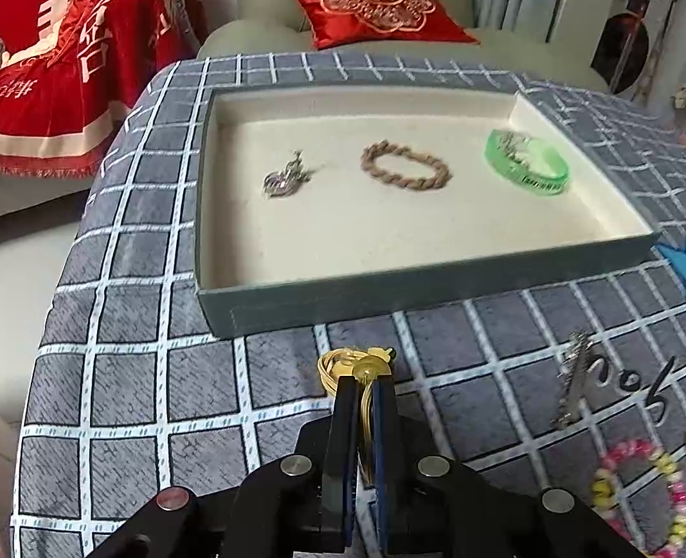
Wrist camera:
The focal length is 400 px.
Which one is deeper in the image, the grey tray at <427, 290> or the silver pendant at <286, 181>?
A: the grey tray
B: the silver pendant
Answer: B: the silver pendant
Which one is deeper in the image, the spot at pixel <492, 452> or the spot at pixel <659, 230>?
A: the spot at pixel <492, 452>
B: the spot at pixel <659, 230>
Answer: B: the spot at pixel <659, 230>
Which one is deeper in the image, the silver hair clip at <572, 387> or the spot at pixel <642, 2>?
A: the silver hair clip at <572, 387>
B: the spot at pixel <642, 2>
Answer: B: the spot at pixel <642, 2>
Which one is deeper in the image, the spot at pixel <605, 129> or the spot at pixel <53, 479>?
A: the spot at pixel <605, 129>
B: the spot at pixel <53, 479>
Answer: A: the spot at pixel <605, 129>
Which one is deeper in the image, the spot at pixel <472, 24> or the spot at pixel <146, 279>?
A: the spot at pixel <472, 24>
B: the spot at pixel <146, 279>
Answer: A: the spot at pixel <472, 24>
